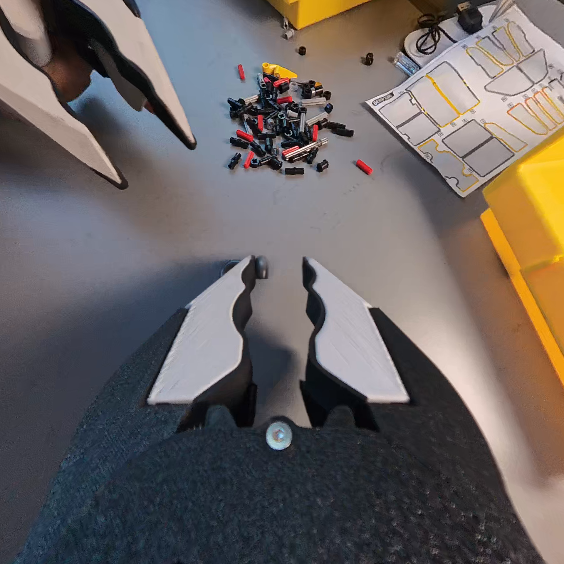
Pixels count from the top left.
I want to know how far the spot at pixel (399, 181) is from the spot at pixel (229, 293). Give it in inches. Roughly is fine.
7 inches
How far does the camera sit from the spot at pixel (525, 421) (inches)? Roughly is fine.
6 inches
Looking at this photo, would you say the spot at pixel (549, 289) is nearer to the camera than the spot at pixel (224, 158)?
Yes
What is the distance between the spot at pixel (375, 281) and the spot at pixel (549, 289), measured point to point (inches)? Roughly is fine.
4 inches
